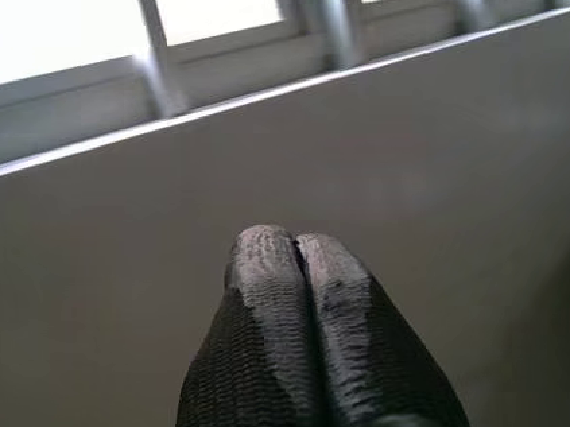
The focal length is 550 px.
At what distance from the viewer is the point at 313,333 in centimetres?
6.7

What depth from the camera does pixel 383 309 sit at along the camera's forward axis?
0.070 m

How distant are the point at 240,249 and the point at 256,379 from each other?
3.0cm

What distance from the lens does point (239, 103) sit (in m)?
0.408

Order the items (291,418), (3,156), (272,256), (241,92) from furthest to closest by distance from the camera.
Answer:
(241,92), (3,156), (272,256), (291,418)

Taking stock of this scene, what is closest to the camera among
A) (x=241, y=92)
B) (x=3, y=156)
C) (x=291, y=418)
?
(x=291, y=418)

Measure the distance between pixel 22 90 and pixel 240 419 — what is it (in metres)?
0.407

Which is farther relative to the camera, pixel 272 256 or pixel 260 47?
pixel 260 47

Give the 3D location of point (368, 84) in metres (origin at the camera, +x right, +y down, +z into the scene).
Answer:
(0.070, -0.109, 0.458)

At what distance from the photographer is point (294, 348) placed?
63 mm

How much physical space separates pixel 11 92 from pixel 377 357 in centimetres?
40.8

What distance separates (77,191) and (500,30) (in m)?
0.435

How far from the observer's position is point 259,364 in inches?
2.41

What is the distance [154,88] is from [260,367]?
393 mm

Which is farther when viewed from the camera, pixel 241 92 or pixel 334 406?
pixel 241 92

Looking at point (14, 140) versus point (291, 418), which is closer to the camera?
point (291, 418)

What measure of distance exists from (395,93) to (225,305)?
0.430 m

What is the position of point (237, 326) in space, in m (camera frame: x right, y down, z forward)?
(-0.006, 0.014, 0.067)

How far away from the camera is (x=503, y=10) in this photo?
2.177 feet

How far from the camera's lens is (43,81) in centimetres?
40.3

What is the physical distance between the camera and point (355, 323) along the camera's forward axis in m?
0.066

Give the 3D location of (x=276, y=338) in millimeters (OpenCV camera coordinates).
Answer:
(-1, 15, 64)

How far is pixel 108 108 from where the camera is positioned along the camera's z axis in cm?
43.0
